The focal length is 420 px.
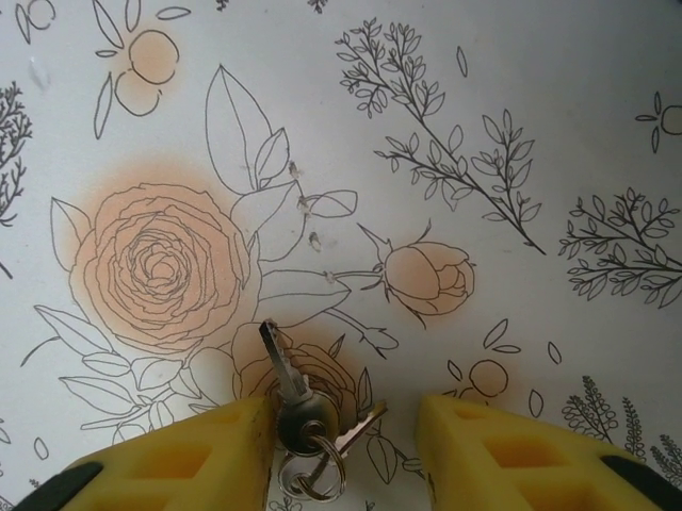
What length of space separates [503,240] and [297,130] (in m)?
0.048

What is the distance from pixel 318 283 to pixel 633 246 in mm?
66

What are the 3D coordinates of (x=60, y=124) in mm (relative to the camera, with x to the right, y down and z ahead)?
(-60, -28, 87)

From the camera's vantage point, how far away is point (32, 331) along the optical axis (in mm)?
94

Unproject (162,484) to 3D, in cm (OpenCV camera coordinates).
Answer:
(-2.6, 3.3, 5.9)

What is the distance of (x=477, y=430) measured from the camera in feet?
0.236

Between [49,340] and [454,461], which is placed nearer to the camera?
[454,461]

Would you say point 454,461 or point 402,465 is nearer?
point 454,461

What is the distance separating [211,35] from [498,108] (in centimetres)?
5.9

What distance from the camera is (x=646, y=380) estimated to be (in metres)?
0.089

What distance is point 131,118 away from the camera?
8.6 centimetres

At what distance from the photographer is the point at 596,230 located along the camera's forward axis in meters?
0.085

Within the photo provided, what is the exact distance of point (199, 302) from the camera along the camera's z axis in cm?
9.1

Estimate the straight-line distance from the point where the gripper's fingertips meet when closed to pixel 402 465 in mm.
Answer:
17

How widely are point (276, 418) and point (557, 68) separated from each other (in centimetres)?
9.4

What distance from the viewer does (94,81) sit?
0.085 metres

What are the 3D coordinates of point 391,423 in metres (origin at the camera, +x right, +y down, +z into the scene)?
(0.011, 0.038, 0.093)

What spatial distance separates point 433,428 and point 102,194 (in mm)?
85

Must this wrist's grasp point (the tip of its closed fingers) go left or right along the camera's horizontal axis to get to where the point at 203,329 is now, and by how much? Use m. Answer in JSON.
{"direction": "left", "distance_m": 0.032}

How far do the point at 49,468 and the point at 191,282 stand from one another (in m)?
0.059

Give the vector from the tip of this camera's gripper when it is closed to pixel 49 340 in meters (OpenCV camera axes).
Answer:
(-0.068, -0.016, 0.000)

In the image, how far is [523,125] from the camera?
0.272 feet

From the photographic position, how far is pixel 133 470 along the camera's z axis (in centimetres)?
6.3
